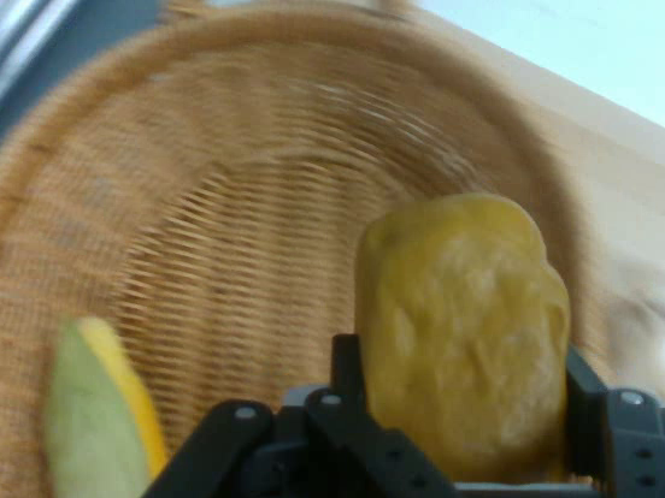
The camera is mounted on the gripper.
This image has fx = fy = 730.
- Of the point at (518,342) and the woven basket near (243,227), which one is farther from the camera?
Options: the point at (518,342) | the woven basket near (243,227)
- the woven basket near (243,227)
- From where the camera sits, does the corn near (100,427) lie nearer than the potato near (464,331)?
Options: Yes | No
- No
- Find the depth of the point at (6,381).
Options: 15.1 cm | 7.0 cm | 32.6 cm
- 32.6 cm
